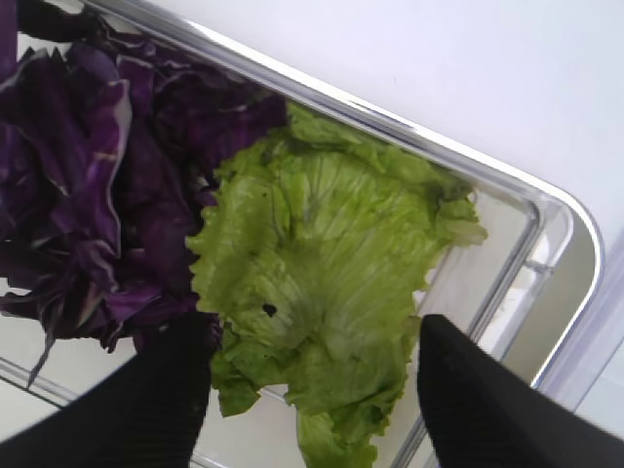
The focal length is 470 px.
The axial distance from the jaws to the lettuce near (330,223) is 59 mm.
